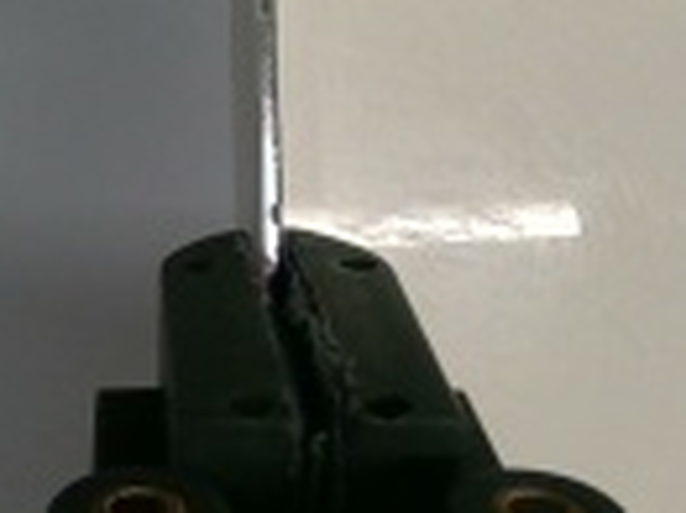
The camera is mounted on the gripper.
Operator: What is the true 3D distance from the spot at pixel 510,49 to the white dish at 631,259? Use a full sentence.
Robot: The spot at pixel 510,49 and the white dish at 631,259 sit about 0.042 meters from each other.
Operator: From this vantage point, how far off is the spot at pixel 573,248? Use a full sentence.
Robot: Measured from the camera, the spot at pixel 573,248 is 0.200 meters away.
Operator: Please estimate how far the spot at pixel 573,248 lies from the spot at pixel 301,170. Use a full sentence.
Robot: The spot at pixel 301,170 lies at a distance from the spot at pixel 573,248 of about 0.053 meters.
Operator: Give me the range from the camera to the spot at pixel 301,170. Use a full sentence.
Robot: The camera sees the spot at pixel 301,170 at a depth of 0.174 meters.
Operator: What's the camera depth reading for the white dish at 631,259? Use a full sentence.
Robot: Seen from the camera, the white dish at 631,259 lies at a depth of 0.206 meters.
